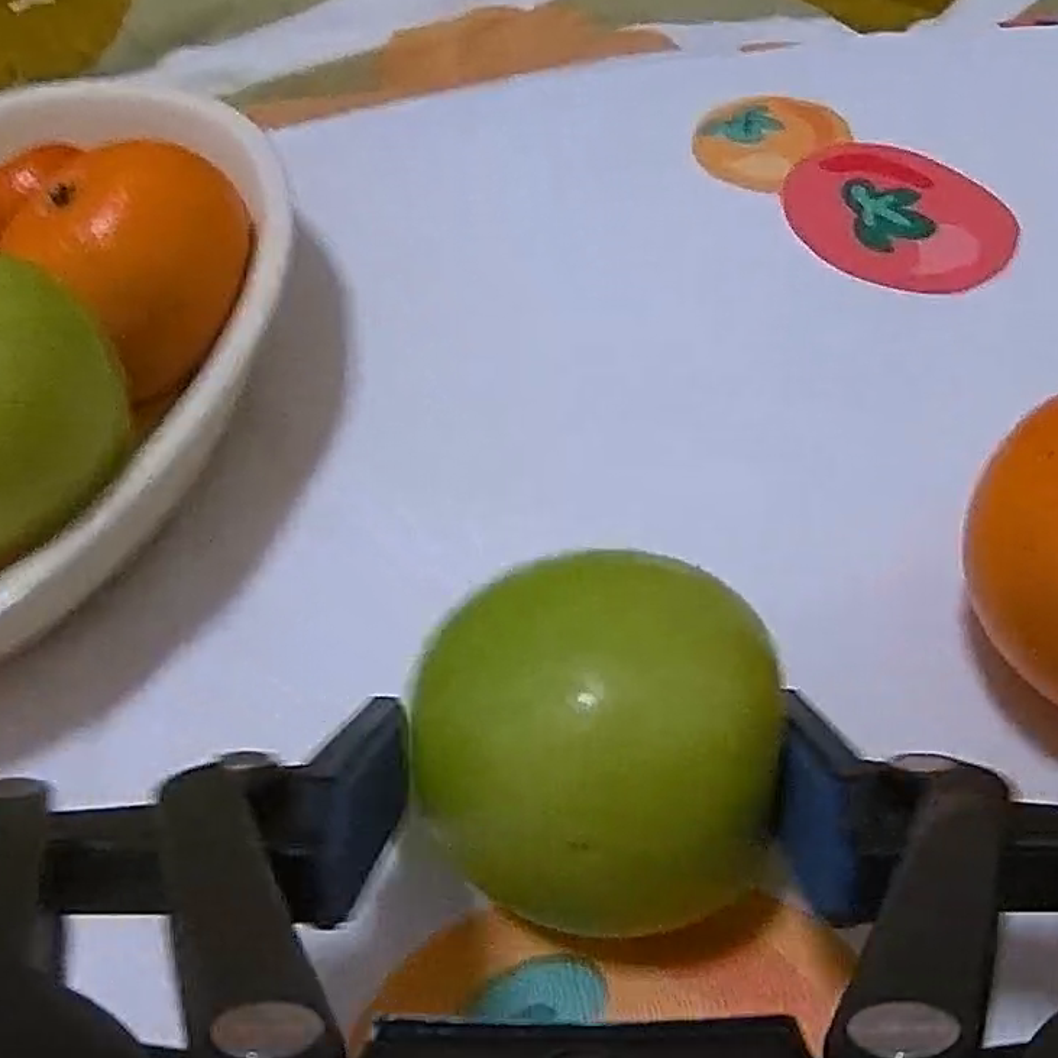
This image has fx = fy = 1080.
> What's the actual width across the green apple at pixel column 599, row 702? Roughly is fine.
4 centimeters
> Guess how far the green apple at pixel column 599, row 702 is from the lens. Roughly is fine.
12 centimeters
